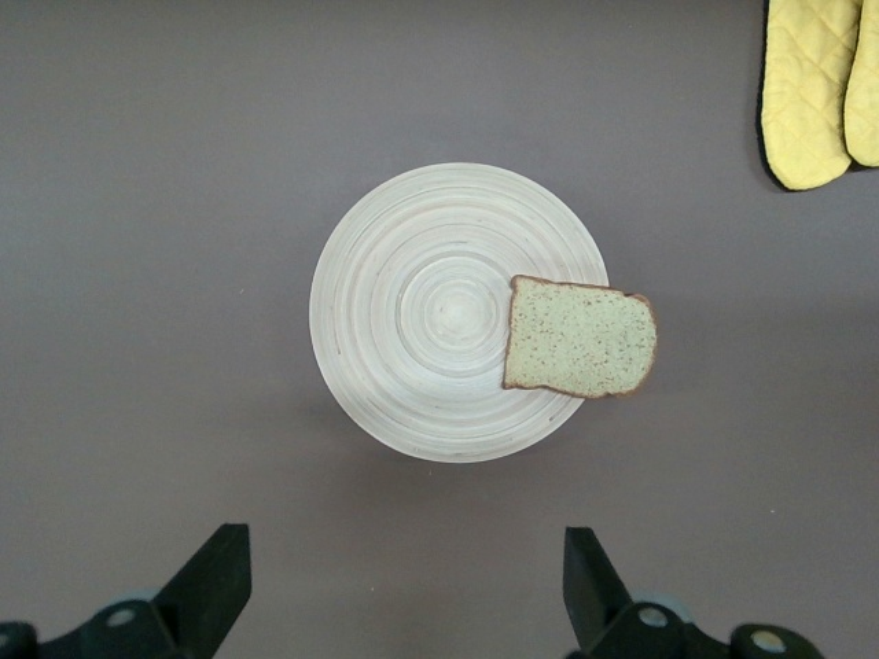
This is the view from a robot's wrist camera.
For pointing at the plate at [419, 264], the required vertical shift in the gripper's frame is up.
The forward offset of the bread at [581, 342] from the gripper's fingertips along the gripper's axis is 14.0 in.
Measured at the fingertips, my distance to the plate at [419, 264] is 15.9 in.
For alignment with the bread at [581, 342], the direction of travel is right.
